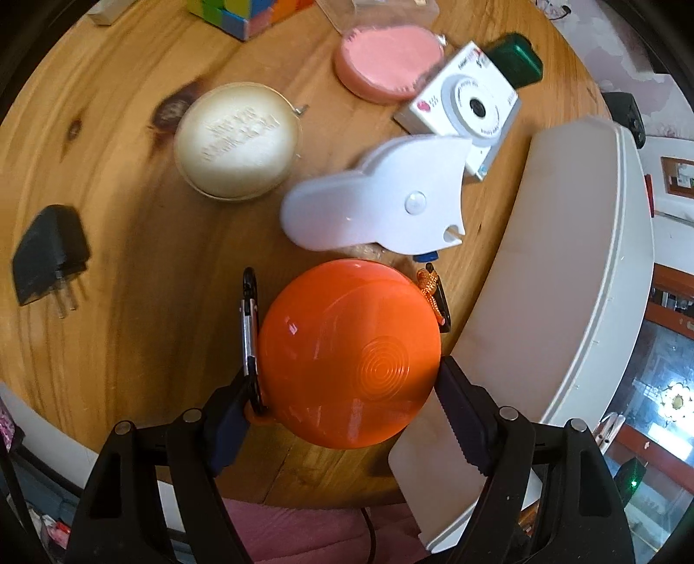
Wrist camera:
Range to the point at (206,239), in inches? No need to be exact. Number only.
4
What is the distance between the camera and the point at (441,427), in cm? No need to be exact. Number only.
14
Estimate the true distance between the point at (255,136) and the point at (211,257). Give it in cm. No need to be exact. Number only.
6
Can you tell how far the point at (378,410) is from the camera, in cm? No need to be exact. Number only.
9
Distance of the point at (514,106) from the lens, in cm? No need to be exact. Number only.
12
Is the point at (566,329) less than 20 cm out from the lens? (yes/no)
Yes.
